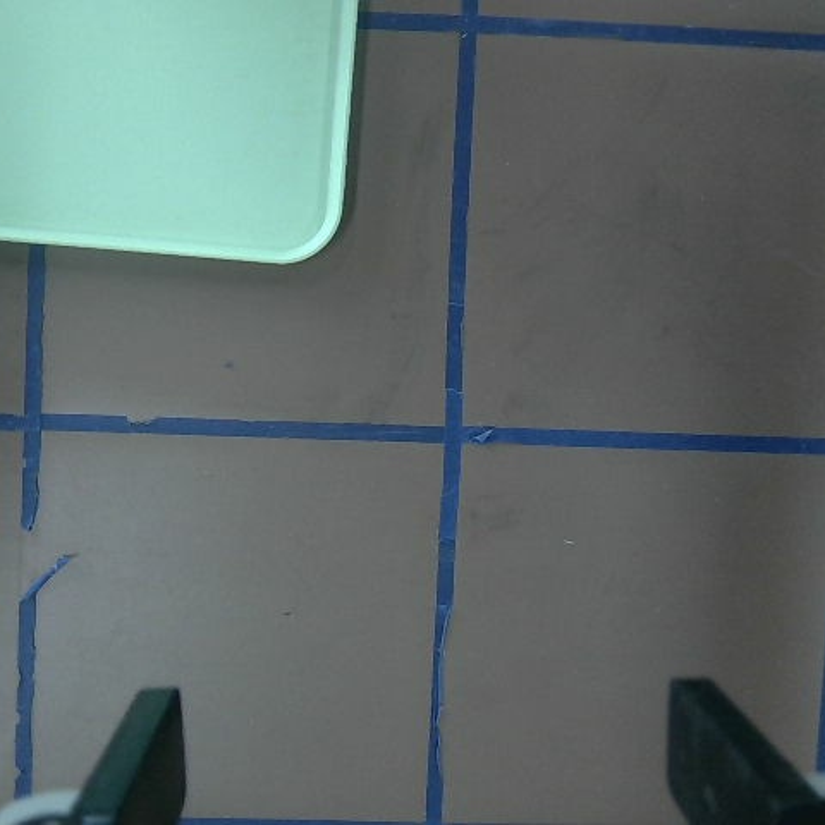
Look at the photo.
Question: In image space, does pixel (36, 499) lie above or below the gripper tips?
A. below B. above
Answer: B. above

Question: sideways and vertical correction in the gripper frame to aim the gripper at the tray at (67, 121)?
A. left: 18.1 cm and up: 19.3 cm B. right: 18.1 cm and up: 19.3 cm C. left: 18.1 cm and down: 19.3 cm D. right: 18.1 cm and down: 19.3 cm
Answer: A. left: 18.1 cm and up: 19.3 cm

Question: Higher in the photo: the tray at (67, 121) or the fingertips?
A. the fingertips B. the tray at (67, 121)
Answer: B. the tray at (67, 121)

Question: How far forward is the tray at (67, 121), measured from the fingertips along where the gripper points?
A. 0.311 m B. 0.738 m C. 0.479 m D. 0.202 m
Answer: A. 0.311 m

